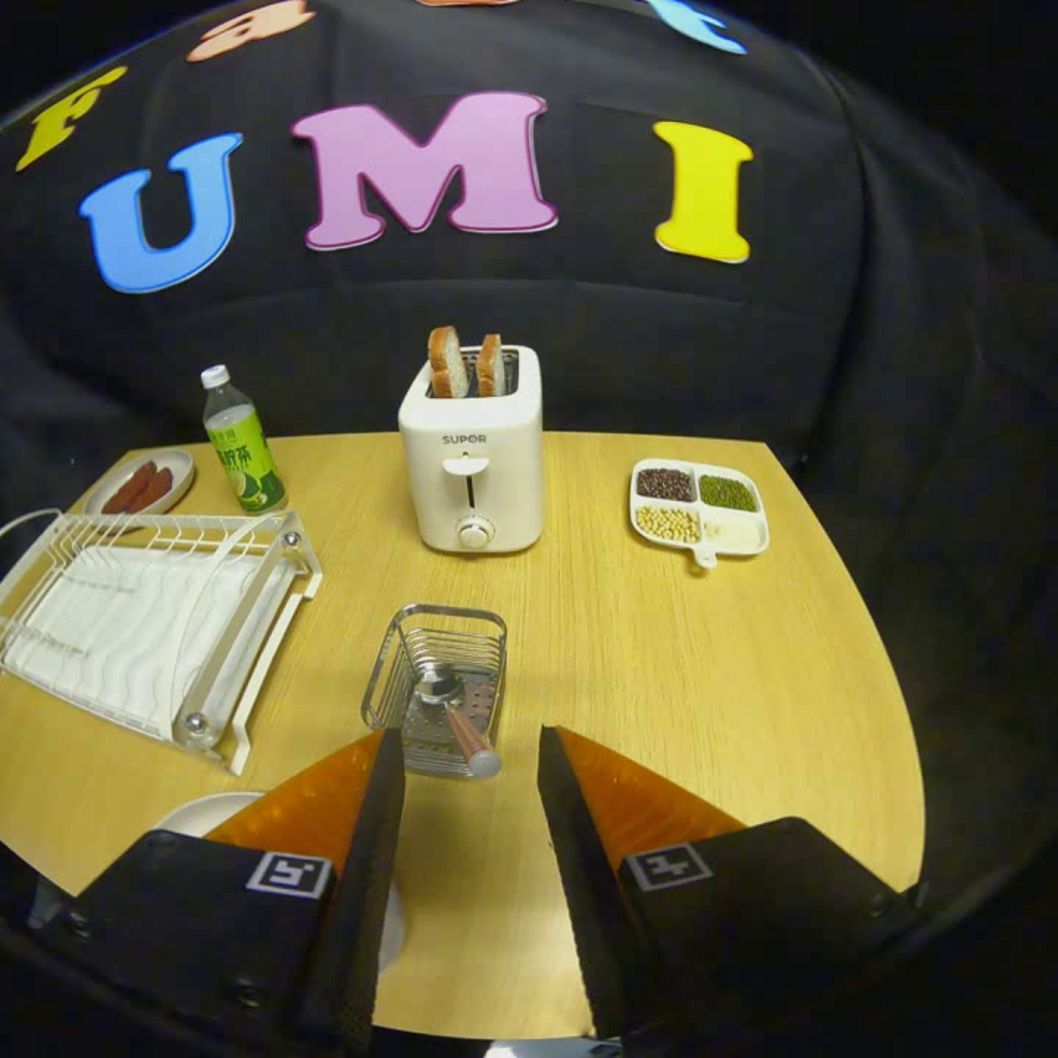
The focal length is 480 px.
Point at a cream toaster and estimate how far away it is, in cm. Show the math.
Position in the image: (468, 435)
Endpoints: (405, 449), (541, 447)
Apparent span = sqrt((541 - 405)^2 + (449 - 447)^2) = 136 px
Physical span: about 11.2 cm
Distance = focal length * physical span / apparent span = 480 * 11.2 / 136 = 39.5 cm
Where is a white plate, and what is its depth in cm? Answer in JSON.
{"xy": [168, 457], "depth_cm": 65.8}
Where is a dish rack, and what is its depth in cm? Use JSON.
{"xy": [135, 614], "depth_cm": 40.8}
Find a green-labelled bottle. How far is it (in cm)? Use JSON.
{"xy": [232, 423], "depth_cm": 45.0}
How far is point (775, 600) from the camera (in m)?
0.368
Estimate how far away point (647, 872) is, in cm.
6.1
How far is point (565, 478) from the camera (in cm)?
54.5
